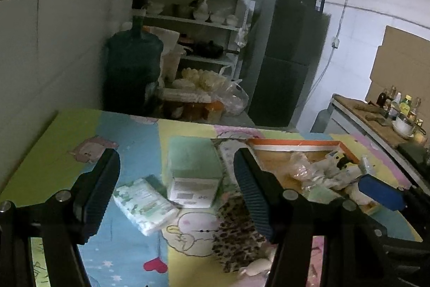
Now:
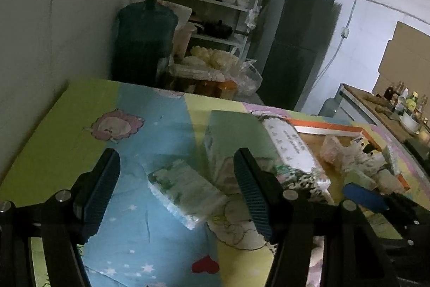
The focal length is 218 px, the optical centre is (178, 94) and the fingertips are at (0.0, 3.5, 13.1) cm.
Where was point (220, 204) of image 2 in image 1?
[171, 216]
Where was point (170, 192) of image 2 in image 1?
[129, 204]
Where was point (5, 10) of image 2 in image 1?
out of view
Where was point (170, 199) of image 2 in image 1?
[128, 209]
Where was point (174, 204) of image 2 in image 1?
[131, 213]
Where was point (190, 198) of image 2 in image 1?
[144, 209]
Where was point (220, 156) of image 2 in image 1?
[173, 175]
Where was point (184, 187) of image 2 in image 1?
[140, 200]
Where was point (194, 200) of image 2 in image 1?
[147, 212]
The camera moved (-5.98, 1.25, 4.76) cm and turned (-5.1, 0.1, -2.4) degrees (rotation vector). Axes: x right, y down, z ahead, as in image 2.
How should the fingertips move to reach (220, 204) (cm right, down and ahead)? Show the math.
Match in image 1: (171, 216)
Lens distortion: too large to triangulate
Depth by eye ≈ 20.7 cm
Right of the camera ≈ 4.5 cm
Down from the camera ≈ 11.6 cm
Offset = (right, down, depth) − fingertips = (4.5, 11.6, 20.7) − (0.0, 3.5, 13.1) = (4.5, 8.1, 7.6) cm
Between the fingers? no
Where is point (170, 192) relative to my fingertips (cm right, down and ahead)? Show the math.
Match in image 1: (129, 204)
Lens distortion: too large to triangulate
Depth by eye ≈ 20.7 cm
Right of the camera ≈ -0.8 cm
Down from the camera ≈ 10.0 cm
Offset = (right, down, depth) − fingertips = (-0.8, 10.0, 20.7) − (0.0, 3.5, 13.1) = (-0.8, 6.5, 7.6) cm
Between the fingers? no
